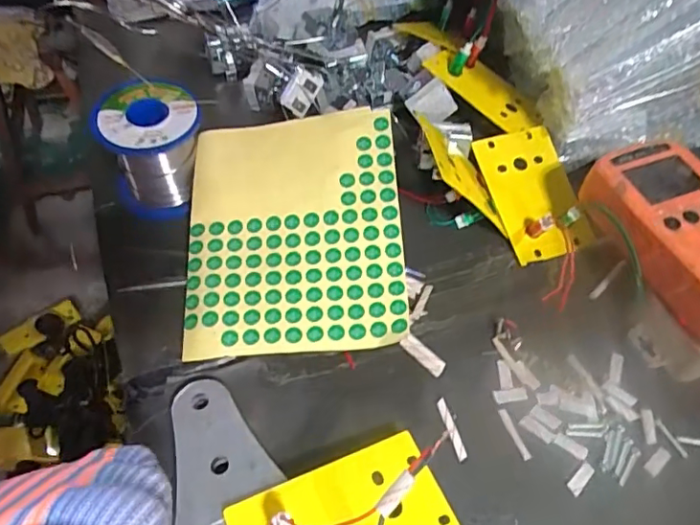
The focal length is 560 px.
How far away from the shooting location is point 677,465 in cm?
29.9

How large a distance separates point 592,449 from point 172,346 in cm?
24.1

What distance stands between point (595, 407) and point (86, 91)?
1197 mm

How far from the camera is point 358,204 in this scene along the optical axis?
0.344m

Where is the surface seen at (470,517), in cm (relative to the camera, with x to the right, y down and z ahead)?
(6.0, 12.8, 27.8)

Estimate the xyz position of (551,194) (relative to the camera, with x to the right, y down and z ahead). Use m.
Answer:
(0.143, -0.049, 0.393)

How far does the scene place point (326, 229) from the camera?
1.120ft

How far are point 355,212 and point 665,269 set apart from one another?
178 millimetres

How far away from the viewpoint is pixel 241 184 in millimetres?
361

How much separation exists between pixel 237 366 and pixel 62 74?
110.8 cm

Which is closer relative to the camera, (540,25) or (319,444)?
(319,444)

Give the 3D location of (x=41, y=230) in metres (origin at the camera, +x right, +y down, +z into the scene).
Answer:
(-0.777, -0.081, 1.407)

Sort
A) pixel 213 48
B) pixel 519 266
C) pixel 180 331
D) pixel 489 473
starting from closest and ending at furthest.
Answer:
pixel 489 473 → pixel 180 331 → pixel 519 266 → pixel 213 48

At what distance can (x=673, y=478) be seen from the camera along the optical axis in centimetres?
29.5

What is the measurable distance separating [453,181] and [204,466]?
0.209 metres

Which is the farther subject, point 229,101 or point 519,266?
point 229,101

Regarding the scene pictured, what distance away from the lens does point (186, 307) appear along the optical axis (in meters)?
0.330

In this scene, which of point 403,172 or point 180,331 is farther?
point 403,172

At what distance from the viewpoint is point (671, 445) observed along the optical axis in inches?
11.98

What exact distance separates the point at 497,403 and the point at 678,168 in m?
0.184

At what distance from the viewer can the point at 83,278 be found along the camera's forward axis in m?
1.289

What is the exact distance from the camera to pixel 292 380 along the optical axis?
1.024ft

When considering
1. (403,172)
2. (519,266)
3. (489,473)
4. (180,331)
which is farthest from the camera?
(403,172)
